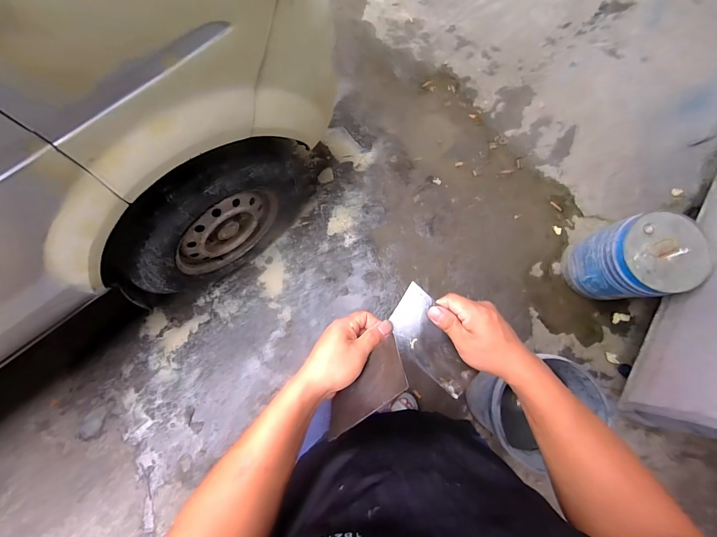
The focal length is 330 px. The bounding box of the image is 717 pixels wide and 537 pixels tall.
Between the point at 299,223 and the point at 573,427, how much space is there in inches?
48.34

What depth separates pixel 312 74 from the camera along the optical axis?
2.748 feet

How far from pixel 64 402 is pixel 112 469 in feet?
1.115

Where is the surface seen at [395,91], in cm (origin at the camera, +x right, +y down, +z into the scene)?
(16.6, -80.6, 151.6)

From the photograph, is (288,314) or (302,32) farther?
(288,314)

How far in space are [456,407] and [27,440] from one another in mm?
1650

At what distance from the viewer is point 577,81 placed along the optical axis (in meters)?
1.484

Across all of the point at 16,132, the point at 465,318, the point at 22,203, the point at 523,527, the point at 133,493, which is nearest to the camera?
the point at 523,527

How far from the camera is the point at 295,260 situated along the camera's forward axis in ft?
4.569

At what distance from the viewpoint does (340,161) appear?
59.33 inches

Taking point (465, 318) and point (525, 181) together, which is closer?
point (465, 318)

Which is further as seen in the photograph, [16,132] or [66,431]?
[66,431]

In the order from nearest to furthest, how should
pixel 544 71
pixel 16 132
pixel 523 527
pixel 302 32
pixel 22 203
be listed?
pixel 523 527, pixel 16 132, pixel 22 203, pixel 302 32, pixel 544 71

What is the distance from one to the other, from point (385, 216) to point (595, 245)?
0.776m

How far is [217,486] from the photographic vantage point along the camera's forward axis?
32.2cm

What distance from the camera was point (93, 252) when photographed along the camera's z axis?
0.742 m

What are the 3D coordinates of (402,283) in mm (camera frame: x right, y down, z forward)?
(183, 62, 1387)

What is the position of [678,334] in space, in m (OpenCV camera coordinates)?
(0.977, 0.201, 1.018)

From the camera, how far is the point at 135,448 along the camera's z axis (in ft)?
4.180

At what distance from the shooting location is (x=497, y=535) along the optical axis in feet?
0.804

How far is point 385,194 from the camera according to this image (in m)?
1.466

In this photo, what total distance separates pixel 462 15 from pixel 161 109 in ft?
5.695

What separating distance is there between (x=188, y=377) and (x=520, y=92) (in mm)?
1866
